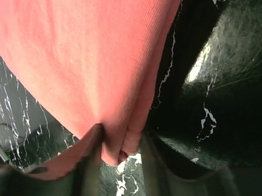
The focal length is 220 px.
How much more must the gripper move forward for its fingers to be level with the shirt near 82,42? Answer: The forward offset of the shirt near 82,42 from the gripper's fingertips along the gripper's axis is 4.4 cm.
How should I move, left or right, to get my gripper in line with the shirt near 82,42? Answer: To line up with the shirt near 82,42, the gripper must shift left.
